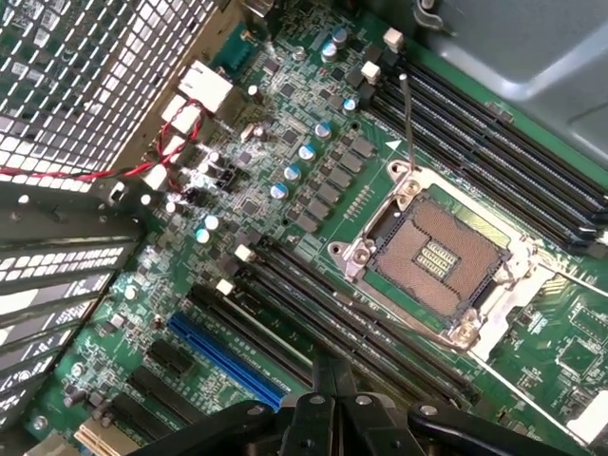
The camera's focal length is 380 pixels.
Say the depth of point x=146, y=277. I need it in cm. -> 22.2 centimetres.
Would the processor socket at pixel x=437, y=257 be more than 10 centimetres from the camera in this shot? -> Yes.
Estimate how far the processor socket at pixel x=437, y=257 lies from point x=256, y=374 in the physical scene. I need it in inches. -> 4.8 inches.
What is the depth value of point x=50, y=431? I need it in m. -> 0.228 metres.
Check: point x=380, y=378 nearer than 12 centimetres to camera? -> No.
